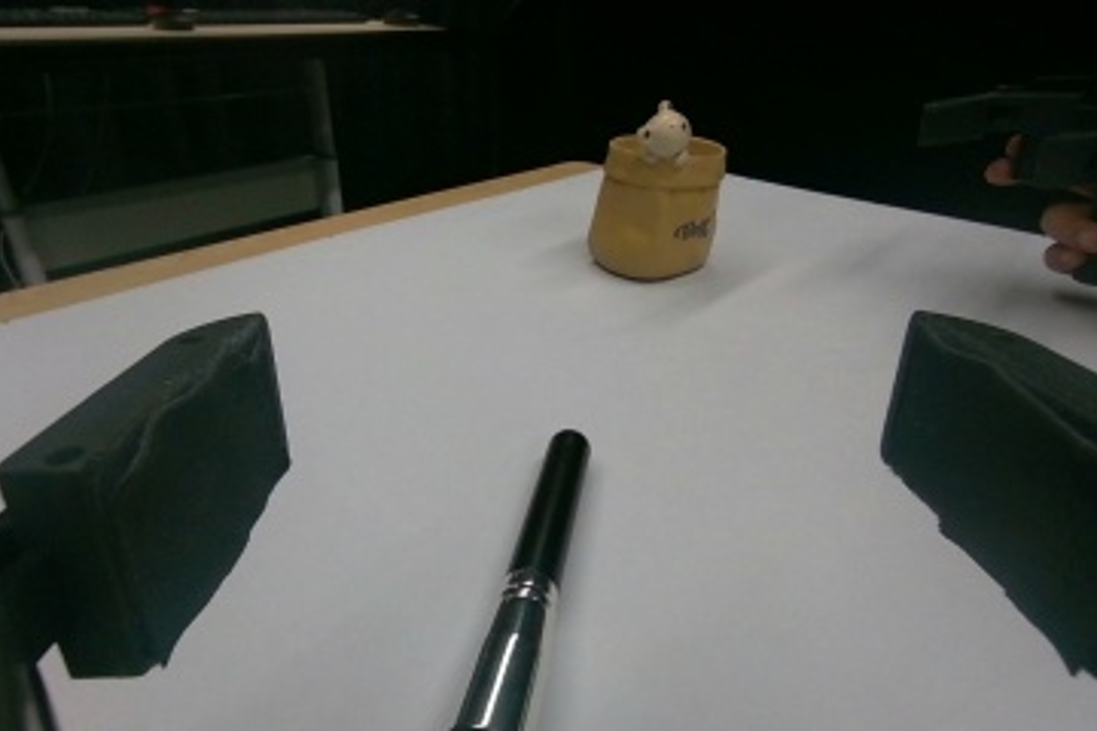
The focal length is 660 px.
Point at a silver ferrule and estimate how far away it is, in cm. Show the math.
Position in the image: (501, 699)
Opposite edges: (482, 646), (542, 667)
Size in pixels = √((542 − 482)² + (667 − 646)²) = 64 px
Real size ≈ 1.6 cm
Depth = focal length × real size / size in pixels = 660 × 1.6 / 64 = 16.5 cm
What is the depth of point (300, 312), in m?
0.378
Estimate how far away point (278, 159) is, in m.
1.849
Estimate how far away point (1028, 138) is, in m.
0.379
